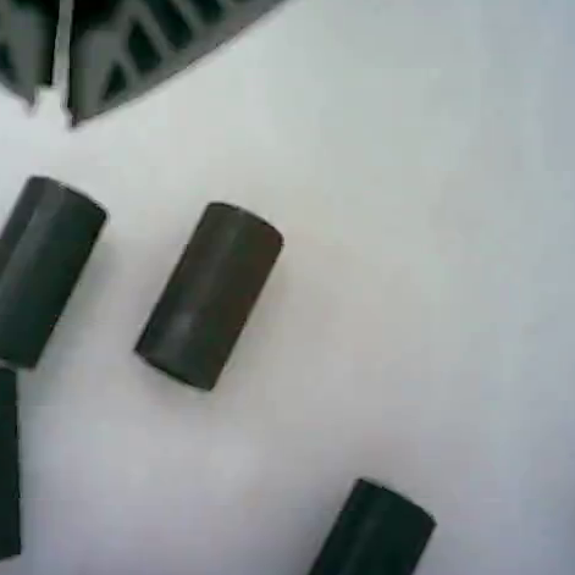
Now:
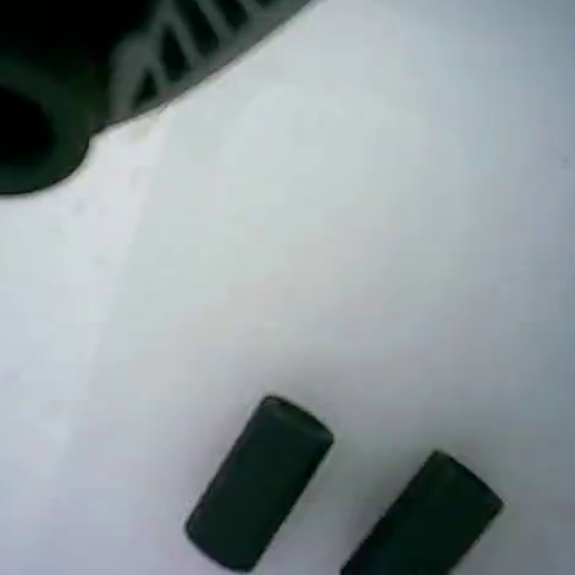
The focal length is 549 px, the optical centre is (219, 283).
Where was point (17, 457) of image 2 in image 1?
[187, 518]
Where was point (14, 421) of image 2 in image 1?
[177, 487]
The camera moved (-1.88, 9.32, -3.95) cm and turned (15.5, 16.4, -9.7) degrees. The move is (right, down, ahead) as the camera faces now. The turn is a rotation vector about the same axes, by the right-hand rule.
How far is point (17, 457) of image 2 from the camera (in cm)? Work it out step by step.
Match in image 1: (187, 518)
Lens distortion: small
Without the rotation = (187, 518) rotated by (-15.5, -16.4, 9.7) degrees = (-67, 725)
Parallax in y = 725 - 457 = 268 px
Pixels from centre = 725 - 283 = 442 px
Depth = (focal length × move down - pixels from centre × move ahead) / parallax = (549 × 9.32 - 442 × (-3.95)) / 268 = (5116.68 - (-1745.9)) / 268 = 6862.58 / 268 = 25.6 cm
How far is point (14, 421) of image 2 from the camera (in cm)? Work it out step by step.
Match in image 1: (177, 487)
Lens distortion: small
Without the rotation = (177, 487) rotated by (-15.5, -16.4, 9.7) degrees = (-70, 679)
Parallax in y = 679 - 421 = 258 px
Pixels from centre = 679 - 283 = 396 px
Depth = (focal length × move down - pixels from centre × move ahead) / parallax = (549 × 9.32 - 396 × (-3.95)) / 258 = (5116.68 - (-1564.2)) / 258 = 6680.88 / 258 = 25.9 cm
